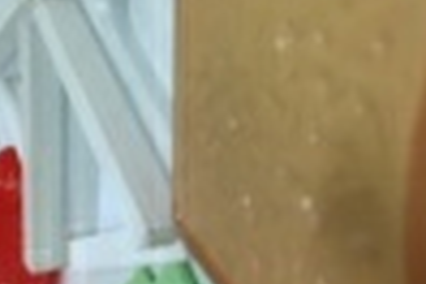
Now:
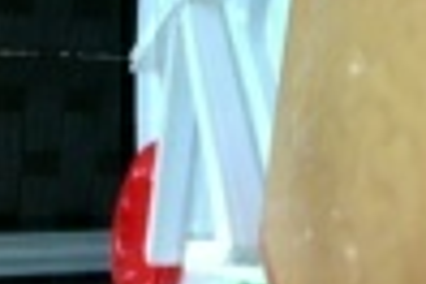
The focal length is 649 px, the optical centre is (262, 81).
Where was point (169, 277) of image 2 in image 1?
[49, 282]
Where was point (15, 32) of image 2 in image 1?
out of view
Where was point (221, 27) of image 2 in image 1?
[83, 21]
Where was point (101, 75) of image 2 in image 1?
out of view
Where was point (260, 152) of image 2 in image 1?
[152, 138]
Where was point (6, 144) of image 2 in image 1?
out of view
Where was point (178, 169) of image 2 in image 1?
[51, 172]
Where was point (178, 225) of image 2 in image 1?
[58, 228]
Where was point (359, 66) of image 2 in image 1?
[284, 41]
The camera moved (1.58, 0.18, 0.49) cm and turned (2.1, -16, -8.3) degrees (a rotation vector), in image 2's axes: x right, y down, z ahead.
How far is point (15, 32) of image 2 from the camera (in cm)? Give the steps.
Same point in image 1: out of view, so can't triangulate
Depth ≈ 64.4 cm
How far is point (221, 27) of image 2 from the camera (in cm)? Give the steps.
Same point in image 1: (83, 21)
Lens distortion: small
With the camera's turn undone = (83, 21) rotated by (-2.1, 16, 8.3) degrees = (277, 35)
Parallax in x = 277 − 221 = 56 px
Pixels from centre = 277 − 262 = 15 px
Depth = (focal length × move right − pixels from centre × move ahead) / parallax = (649 × 1.58 − 15 × 0.49) / 56 = (1025.42 − 7.35) / 56 = 1018.07 / 56 = 18.2 cm
